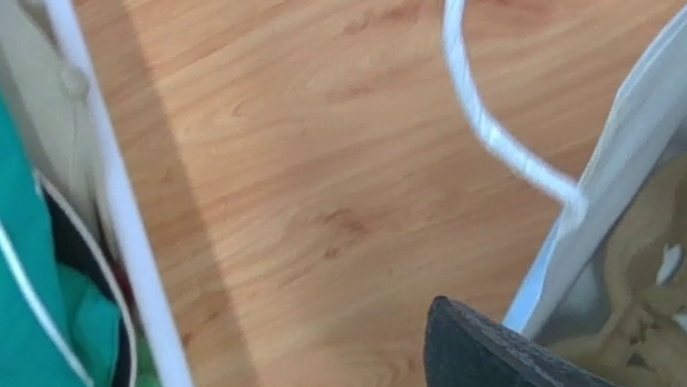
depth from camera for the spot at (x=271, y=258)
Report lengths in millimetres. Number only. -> 480
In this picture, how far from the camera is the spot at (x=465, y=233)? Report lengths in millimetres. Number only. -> 472
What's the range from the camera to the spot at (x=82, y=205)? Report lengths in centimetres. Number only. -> 38.7
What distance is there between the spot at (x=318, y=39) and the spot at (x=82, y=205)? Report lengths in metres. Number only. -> 0.196
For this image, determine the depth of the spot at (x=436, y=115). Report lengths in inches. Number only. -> 19.4
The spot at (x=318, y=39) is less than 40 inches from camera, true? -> yes
